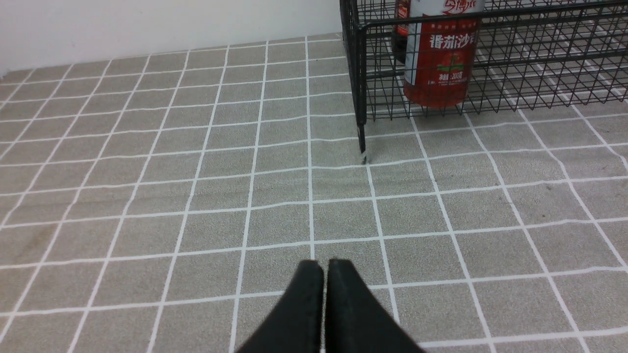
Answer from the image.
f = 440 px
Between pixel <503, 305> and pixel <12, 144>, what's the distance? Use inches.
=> 18.4 inches
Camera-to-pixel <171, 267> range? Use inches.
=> 12.2 inches
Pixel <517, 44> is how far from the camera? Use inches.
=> 20.3 inches
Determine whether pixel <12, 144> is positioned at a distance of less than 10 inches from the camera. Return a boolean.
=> False
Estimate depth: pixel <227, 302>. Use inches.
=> 11.2 inches
